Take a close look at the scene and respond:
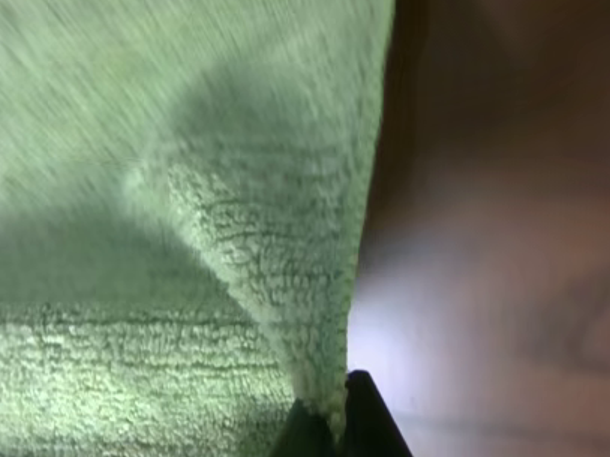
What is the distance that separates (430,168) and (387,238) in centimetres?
2.4

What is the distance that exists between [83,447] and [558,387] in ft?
0.52

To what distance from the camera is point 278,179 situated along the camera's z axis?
149 millimetres

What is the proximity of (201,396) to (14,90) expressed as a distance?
0.12 meters

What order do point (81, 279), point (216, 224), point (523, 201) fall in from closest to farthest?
point (523, 201), point (216, 224), point (81, 279)

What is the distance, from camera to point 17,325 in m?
0.17

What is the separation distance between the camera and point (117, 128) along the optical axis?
6.44 inches

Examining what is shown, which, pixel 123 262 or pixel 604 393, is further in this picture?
pixel 123 262

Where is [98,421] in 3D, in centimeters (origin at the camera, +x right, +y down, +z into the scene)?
(-7.0, 6.6, 16.8)

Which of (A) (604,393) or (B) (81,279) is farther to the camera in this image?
(B) (81,279)

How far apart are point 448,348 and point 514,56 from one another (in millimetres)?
86

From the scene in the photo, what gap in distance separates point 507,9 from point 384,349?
103 millimetres

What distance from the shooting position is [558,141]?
4.82 inches

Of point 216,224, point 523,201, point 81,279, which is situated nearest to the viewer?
point 523,201

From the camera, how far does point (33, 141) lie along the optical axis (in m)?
0.17

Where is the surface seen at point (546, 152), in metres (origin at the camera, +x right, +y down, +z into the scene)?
(0.063, -0.020, 0.124)

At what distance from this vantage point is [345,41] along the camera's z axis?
141 millimetres

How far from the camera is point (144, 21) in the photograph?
15.2 cm

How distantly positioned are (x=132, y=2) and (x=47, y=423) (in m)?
0.14

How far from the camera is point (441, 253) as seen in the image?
0.14 meters

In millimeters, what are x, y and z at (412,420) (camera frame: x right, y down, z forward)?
(36, 64, 160)

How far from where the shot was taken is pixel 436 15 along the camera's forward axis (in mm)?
122

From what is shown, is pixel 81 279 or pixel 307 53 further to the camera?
pixel 81 279
